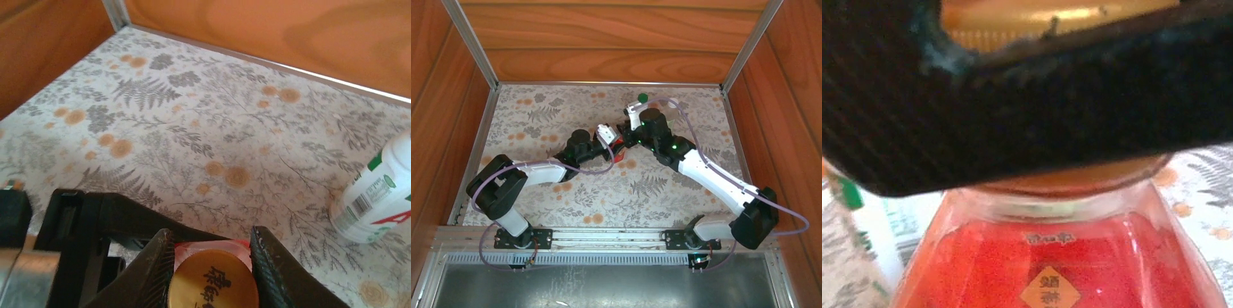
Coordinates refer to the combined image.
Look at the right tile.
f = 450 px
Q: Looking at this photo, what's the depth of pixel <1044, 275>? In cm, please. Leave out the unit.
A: 6.6
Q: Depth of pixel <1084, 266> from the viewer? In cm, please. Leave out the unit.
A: 6.6
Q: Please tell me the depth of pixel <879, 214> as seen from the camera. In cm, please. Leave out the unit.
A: 24.4
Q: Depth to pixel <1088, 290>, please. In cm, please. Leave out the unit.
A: 6.5
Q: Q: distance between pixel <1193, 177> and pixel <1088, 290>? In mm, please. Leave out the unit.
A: 397
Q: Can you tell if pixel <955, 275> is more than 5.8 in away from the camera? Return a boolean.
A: False
